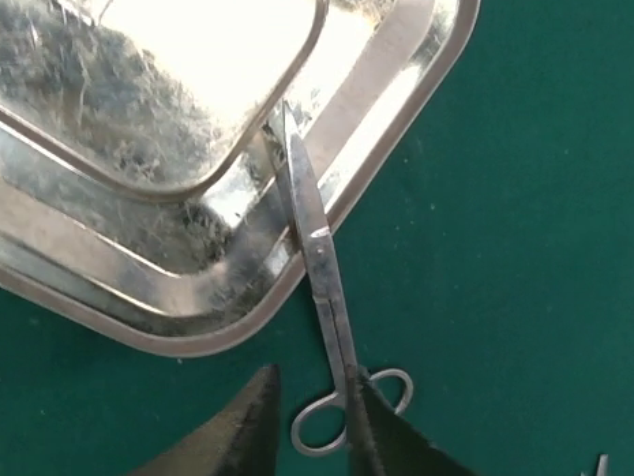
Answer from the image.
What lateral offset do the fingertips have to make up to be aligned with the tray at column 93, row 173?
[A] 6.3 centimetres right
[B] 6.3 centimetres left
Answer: [B] 6.3 centimetres left
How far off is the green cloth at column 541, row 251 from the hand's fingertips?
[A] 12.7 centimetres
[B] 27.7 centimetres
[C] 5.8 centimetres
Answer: [A] 12.7 centimetres
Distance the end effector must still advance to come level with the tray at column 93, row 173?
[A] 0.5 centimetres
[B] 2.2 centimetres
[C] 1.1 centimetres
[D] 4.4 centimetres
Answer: [D] 4.4 centimetres
